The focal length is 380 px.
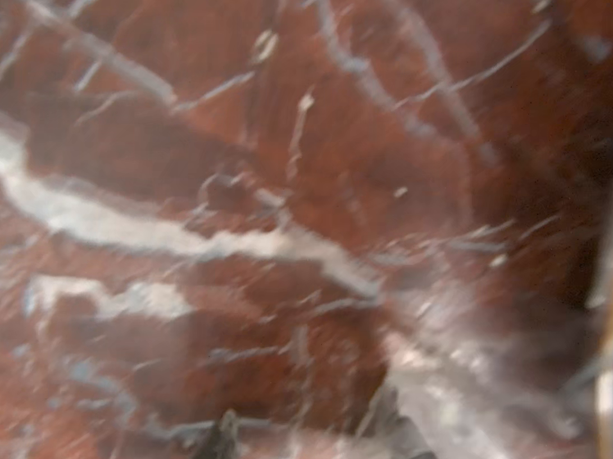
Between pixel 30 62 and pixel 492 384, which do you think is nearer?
pixel 30 62

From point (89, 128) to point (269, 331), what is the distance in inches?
2.24

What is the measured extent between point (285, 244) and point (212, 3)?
0.157 ft

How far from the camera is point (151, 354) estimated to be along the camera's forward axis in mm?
92

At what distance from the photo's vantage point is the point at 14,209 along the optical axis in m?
0.08

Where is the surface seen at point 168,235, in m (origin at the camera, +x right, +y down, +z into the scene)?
(-0.030, 0.001, 0.084)

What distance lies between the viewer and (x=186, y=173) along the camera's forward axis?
8.1 cm

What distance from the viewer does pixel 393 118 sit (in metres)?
0.08

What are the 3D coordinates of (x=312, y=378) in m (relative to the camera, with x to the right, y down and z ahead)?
(0.002, 0.035, 0.095)

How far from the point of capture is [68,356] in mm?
92

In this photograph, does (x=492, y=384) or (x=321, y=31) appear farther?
(x=492, y=384)

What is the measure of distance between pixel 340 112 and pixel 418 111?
0.02m

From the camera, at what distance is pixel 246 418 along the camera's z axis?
9.7cm

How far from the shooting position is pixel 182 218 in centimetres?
8.3

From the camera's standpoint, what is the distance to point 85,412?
96 millimetres

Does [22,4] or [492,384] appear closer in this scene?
[22,4]

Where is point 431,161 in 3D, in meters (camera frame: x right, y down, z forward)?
(0.027, -0.014, 0.081)

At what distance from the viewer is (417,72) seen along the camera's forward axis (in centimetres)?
7.6

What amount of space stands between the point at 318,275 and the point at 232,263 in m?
0.02

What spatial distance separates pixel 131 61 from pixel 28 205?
3.7cm

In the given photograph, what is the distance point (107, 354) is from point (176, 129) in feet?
0.18
